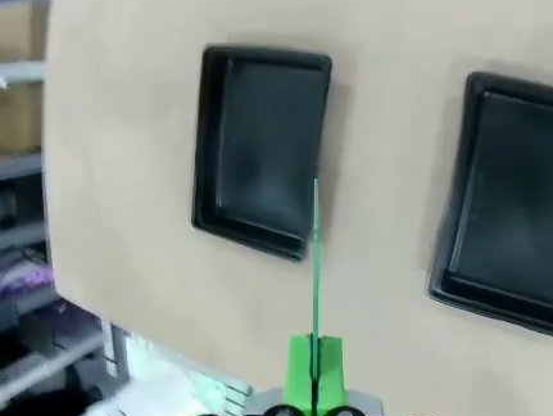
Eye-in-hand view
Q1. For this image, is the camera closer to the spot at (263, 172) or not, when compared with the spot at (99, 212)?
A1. Yes.

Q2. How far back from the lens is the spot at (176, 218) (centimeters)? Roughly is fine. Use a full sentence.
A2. The spot at (176, 218) appears at a camera distance of 53 cm.

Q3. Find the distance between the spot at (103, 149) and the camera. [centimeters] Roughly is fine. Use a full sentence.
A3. From where the picture was taken, the spot at (103, 149) is about 58 cm away.

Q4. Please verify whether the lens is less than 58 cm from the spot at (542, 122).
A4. Yes.

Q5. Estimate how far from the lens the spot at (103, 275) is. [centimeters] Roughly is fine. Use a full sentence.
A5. Relative to the camera, the spot at (103, 275) sits at a depth of 63 cm.

